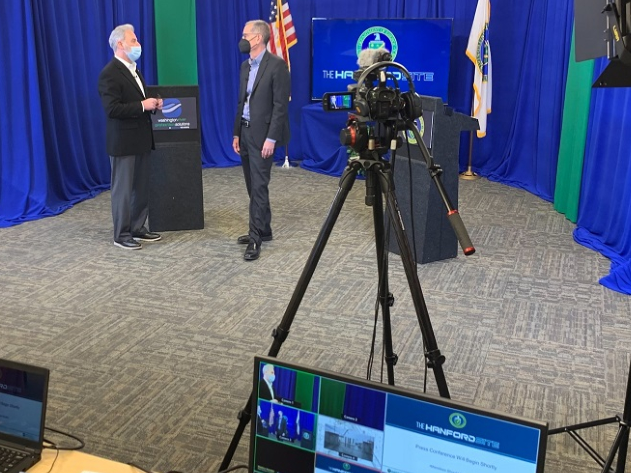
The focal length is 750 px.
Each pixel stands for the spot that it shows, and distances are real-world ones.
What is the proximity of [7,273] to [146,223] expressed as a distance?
55.9 inches

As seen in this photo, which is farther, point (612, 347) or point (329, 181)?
point (329, 181)

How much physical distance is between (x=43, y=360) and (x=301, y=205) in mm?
3393

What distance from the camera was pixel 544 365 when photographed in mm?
3703

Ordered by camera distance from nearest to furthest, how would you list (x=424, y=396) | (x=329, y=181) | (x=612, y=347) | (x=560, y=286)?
(x=424, y=396), (x=612, y=347), (x=560, y=286), (x=329, y=181)

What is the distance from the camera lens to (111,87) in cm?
514

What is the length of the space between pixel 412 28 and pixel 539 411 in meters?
5.47

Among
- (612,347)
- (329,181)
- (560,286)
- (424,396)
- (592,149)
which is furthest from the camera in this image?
(329,181)

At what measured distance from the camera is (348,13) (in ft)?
27.7

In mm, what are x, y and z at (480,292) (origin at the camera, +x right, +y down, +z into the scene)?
(1024, 348, 4644)

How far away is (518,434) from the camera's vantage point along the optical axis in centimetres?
124

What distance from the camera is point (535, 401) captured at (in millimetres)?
3363

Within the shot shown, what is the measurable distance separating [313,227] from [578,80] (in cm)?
253

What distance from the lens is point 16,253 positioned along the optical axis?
17.6ft

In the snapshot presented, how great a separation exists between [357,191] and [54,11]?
10.6ft

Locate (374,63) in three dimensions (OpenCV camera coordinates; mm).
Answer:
(178, -521, 2249)

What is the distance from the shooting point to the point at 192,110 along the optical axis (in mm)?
5747

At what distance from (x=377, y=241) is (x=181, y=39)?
20.7 feet

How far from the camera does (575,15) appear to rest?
2214 millimetres

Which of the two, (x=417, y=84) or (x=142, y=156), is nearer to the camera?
(x=142, y=156)

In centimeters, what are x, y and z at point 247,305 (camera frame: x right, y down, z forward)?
(-40, 41, 445)

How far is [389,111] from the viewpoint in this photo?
212cm

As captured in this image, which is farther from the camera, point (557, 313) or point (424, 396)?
point (557, 313)
